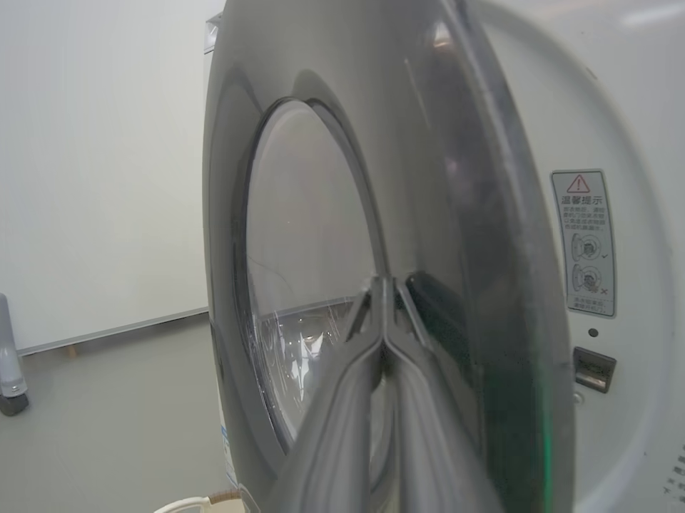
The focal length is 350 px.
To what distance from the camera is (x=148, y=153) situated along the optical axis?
0.981 m

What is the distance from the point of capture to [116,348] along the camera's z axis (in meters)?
1.060

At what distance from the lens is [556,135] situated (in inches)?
6.34

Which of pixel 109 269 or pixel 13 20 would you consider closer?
pixel 13 20

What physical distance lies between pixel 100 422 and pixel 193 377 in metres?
0.211

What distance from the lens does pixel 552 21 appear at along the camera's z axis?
14.1 cm

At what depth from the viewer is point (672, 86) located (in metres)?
0.115

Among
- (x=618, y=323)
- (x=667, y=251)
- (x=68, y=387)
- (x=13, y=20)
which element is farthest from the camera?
(x=68, y=387)

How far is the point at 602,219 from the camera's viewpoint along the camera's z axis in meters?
0.153

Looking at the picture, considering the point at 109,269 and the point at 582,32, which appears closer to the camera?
the point at 582,32

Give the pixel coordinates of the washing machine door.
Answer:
(314, 250)

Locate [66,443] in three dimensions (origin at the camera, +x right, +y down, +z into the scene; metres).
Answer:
(-0.537, 0.364, 0.700)

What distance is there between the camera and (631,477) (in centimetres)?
15.0

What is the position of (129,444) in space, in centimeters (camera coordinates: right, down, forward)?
(-41.3, 36.7, 70.1)

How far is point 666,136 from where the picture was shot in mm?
121

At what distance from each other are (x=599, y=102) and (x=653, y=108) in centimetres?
2.2

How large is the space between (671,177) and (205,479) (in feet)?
2.481

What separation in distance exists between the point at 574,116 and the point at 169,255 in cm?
113.8
